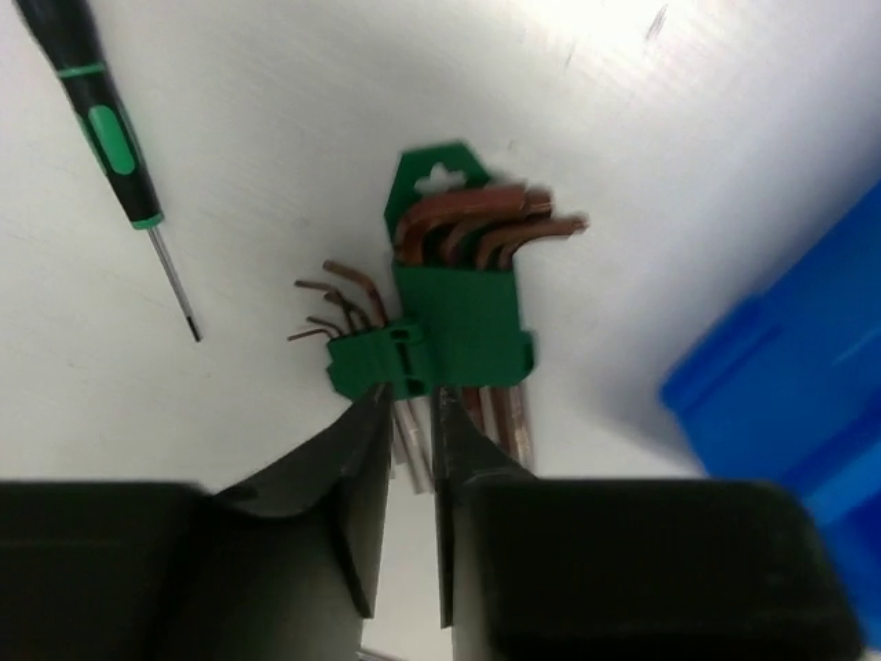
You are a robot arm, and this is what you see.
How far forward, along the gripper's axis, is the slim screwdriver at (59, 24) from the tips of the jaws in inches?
approximately 3.2 inches

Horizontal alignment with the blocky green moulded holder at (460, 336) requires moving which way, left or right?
right

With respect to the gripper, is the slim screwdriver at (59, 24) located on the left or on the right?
left

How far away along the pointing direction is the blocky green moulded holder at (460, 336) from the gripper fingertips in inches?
approximately 1.7 inches

